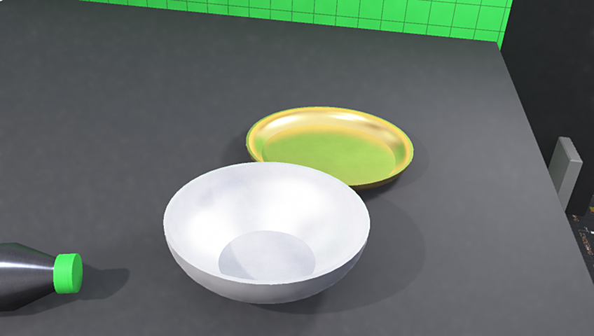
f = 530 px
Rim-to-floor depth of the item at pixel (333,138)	18mm
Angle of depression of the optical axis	31 degrees
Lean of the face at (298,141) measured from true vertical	90 degrees
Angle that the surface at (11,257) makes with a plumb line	63 degrees
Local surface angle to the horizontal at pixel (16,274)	51 degrees
